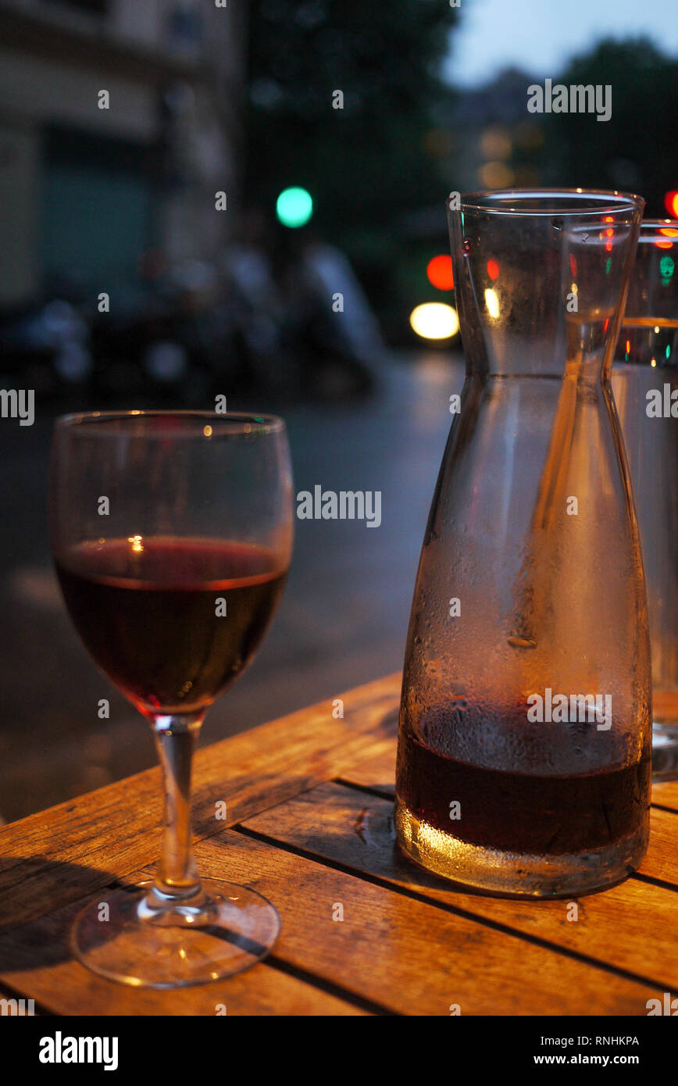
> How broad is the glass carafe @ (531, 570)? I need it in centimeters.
That'd be about 7 cm.
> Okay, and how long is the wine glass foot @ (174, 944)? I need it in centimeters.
6 cm end to end.
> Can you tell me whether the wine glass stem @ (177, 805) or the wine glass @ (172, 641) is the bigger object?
The wine glass, I'd say.
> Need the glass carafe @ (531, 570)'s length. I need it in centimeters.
My estimate is 21 cm.
